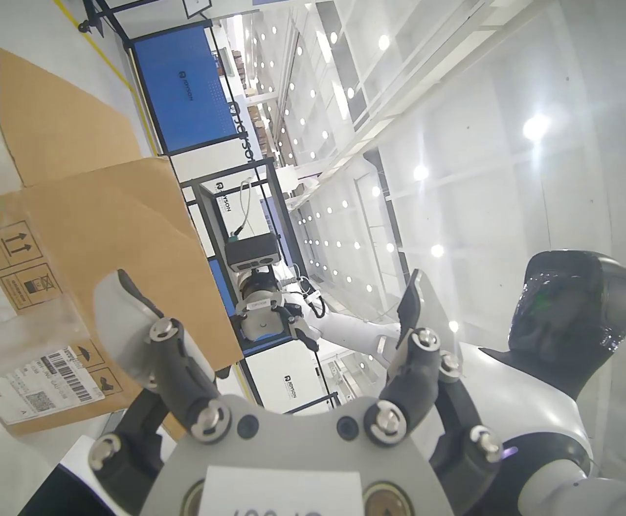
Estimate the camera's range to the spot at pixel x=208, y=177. 98 centimeters
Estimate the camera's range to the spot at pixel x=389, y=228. 520 centimeters
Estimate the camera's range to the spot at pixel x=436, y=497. 5 centimeters
